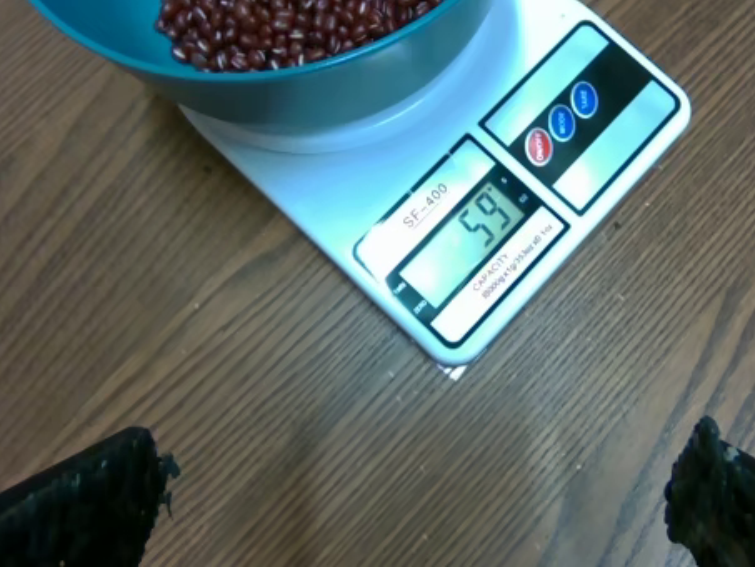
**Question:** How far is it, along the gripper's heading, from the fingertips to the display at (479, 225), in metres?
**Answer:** 0.126 metres

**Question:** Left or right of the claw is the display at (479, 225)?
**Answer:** right

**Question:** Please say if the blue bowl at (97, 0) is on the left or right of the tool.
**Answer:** left

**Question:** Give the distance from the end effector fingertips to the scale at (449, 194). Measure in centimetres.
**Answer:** 13.4 centimetres

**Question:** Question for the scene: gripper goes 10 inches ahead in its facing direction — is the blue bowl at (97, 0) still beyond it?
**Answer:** no

